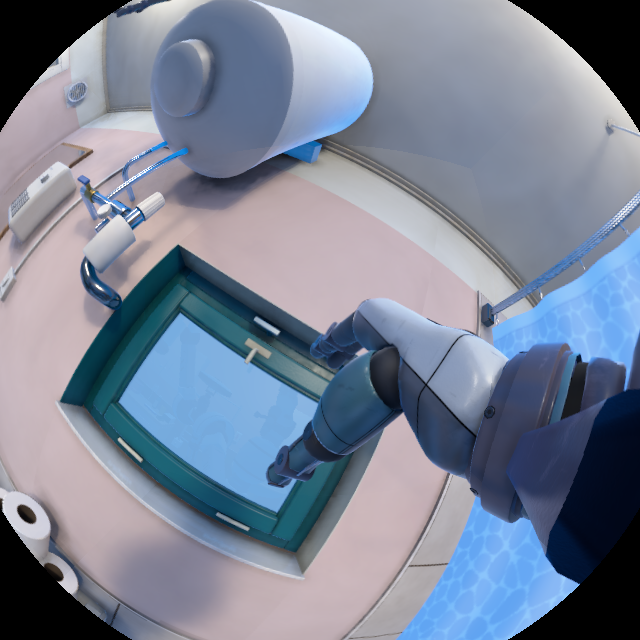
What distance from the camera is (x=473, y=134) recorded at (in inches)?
16.74

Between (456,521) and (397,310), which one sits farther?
(456,521)

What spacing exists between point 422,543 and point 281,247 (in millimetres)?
672

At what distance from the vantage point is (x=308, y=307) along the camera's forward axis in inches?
15.54

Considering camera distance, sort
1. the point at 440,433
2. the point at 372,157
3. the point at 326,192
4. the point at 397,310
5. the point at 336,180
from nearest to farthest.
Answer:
the point at 440,433 < the point at 397,310 < the point at 326,192 < the point at 336,180 < the point at 372,157

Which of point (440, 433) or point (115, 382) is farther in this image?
point (115, 382)

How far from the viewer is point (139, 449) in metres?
0.25

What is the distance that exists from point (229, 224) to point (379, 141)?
64.0 cm

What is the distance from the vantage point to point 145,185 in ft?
1.36

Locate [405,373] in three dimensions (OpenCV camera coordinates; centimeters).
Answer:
(3.4, 2.1, 8.2)

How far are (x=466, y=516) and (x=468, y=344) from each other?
0.55m

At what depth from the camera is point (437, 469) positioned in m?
0.33

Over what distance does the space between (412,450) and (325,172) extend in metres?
0.78

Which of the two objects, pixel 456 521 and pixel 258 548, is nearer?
pixel 258 548

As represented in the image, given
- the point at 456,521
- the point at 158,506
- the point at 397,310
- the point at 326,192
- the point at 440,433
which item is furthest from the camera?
the point at 326,192

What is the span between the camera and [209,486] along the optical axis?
27.1 centimetres

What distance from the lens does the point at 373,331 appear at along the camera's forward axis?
0.392 feet

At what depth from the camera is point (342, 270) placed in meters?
0.45

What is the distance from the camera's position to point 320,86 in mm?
256

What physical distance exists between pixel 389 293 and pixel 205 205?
47.2 centimetres

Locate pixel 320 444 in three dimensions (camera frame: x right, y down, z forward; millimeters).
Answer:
(0, 67, 108)

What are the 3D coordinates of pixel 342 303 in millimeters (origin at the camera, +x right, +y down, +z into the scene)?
(42, -31, 418)

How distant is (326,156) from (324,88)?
0.44 metres
